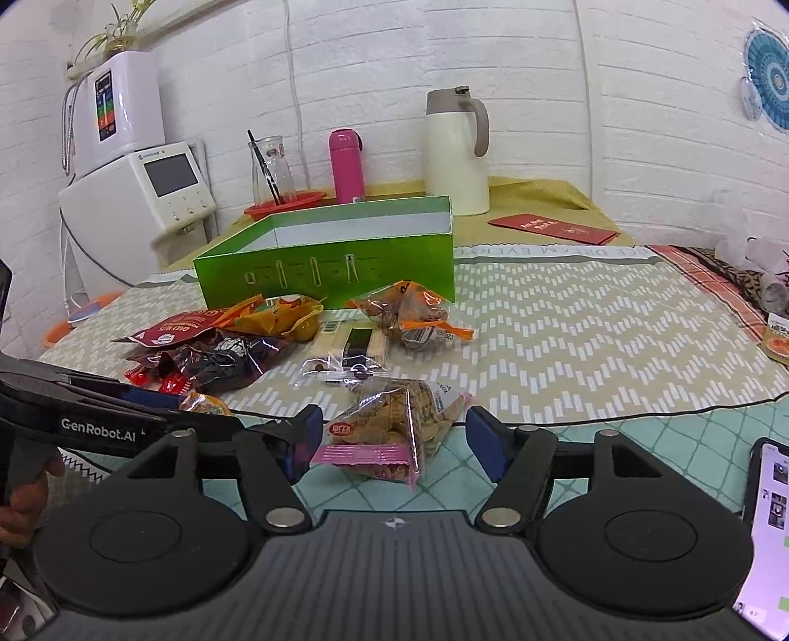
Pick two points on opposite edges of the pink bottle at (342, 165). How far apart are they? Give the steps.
Physical size ≈ 6.5 cm
Edge pixels: (331, 167), (362, 164)
Size in pixels = √((362 - 331)² + (167 - 164)²) = 31 px
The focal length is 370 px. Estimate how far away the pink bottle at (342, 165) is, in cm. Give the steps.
Distance from the camera = focal length × physical size / size in pixels = 370 × 6.5 / 31 = 77.6 cm
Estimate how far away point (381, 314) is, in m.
0.282
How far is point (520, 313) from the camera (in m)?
0.317
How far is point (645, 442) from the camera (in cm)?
16.6
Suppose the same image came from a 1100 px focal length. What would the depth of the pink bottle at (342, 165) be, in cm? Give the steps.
Distance from the camera = focal length × physical size / size in pixels = 1100 × 6.5 / 31 = 230.6 cm
